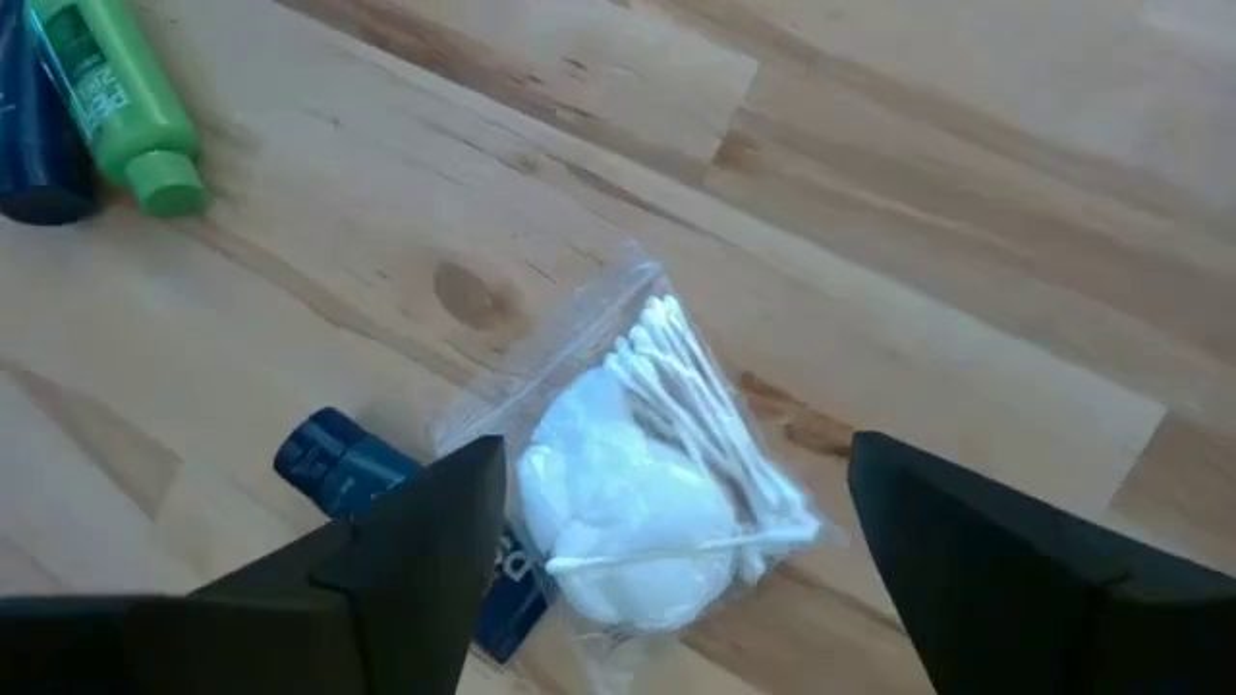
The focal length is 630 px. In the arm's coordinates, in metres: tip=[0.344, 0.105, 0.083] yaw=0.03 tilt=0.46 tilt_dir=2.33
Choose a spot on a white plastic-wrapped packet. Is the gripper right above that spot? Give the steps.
White plastic-wrapped packet: at (659, 512)
Spot straight below the gripper: (756, 400)
Gap right in the picture: about -0.023 m
Gap up in the picture: about -0.029 m
Picture right, in the arm's axes = (cos(yaw), sin(yaw)) = (cos(0.03), sin(0.03)) = (1.000, 0.030)
Picture up, in the arm's axes = (-sin(yaw), cos(yaw)) = (-0.030, 1.000)
Move = gap right * picture right + gap up * picture up = -0.023 * (1.000, 0.030) + (-0.029) * (-0.030, 1.000) = (-0.022, -0.030) m
Target = tip + move = (0.344, 0.105) + (-0.022, -0.030) = (0.322, 0.075) m
Length of the move = sqrt((-0.022)^2 + (-0.030)^2) = 0.037 m
Lined up (within 0.02 m)? 0.037 >= 0.02, so no
